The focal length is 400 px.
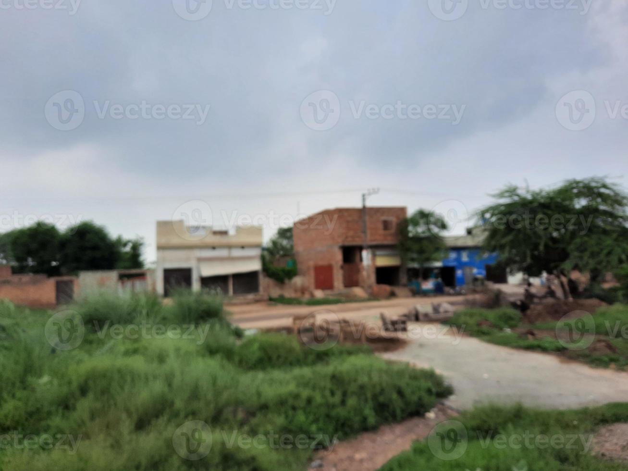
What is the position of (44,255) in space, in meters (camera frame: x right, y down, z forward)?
(-16.55, 1.26, 24.59)

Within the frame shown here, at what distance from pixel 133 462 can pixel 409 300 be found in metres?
21.3

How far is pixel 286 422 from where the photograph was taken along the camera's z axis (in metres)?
4.33

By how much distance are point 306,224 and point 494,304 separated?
16885 millimetres

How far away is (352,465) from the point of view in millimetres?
3900

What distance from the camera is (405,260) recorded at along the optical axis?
26.4 metres

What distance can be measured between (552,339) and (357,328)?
4268 millimetres

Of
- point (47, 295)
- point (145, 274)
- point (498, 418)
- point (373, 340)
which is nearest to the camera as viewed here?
point (498, 418)

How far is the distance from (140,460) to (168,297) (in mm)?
7422

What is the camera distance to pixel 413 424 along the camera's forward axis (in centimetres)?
486

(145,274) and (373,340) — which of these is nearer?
(373,340)

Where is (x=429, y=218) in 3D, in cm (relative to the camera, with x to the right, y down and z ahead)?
(748, -107, 2592)

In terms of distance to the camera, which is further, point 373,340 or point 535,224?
point 535,224

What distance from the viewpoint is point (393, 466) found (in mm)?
3529

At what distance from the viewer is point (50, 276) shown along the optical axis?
81.6 ft

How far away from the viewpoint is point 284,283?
26.5 m

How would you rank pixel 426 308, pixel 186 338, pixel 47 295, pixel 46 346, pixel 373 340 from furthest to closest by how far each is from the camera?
pixel 47 295
pixel 426 308
pixel 373 340
pixel 186 338
pixel 46 346

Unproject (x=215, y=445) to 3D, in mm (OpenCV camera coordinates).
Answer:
(-856, 1817, 3455)

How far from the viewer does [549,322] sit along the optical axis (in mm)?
11547

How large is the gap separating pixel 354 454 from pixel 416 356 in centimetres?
441

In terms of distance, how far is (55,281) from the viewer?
1939 centimetres

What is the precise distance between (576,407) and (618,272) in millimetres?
4730

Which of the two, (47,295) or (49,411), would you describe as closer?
(49,411)
